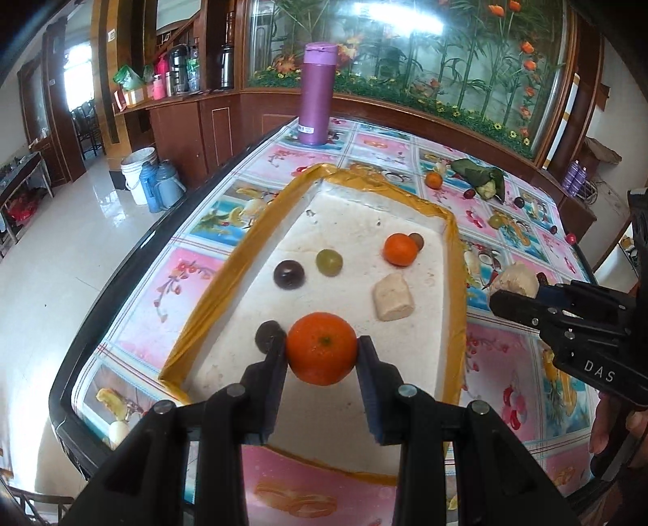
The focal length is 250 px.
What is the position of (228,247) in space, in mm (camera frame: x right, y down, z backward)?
(-97, -33, -250)

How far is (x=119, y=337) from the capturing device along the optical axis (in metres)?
0.169

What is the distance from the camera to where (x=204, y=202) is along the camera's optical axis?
29.2 cm

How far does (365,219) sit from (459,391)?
0.221 metres

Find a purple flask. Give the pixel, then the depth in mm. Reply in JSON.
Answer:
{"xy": [316, 93], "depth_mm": 367}

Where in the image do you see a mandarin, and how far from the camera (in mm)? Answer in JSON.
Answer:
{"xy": [322, 354], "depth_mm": 105}

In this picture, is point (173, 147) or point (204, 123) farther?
point (173, 147)

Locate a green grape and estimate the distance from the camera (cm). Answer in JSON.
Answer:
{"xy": [329, 262], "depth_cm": 22.5}

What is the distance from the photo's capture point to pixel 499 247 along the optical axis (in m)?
0.309

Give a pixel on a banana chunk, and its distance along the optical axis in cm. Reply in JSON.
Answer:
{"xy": [392, 297], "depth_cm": 19.6}

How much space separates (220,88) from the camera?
3.564 feet

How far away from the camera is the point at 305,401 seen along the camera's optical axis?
16.2 centimetres

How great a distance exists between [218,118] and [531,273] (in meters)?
1.531

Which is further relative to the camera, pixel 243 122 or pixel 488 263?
pixel 243 122

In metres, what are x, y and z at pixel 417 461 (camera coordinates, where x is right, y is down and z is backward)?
(0.024, 0.045, -0.046)

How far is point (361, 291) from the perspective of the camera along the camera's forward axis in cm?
23.0

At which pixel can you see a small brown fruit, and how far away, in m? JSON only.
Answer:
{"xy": [417, 240], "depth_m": 0.255}

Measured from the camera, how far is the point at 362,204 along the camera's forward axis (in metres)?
0.311

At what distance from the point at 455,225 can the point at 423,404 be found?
0.252 meters

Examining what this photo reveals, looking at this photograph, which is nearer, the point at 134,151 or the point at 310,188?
the point at 310,188

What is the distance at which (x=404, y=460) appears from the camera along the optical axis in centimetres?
4.9

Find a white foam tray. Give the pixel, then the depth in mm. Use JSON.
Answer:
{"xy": [451, 251], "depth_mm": 248}

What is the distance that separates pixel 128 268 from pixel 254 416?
9.76 inches
